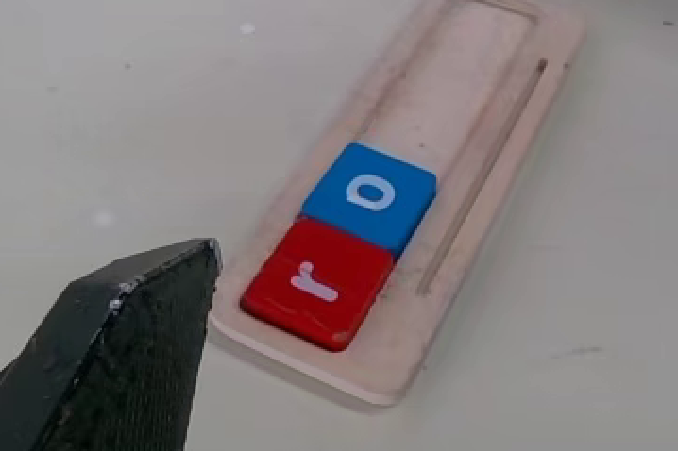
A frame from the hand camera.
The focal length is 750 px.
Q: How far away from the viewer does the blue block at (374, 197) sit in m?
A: Around 0.212 meters.
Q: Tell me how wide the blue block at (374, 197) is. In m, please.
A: Around 0.030 meters.
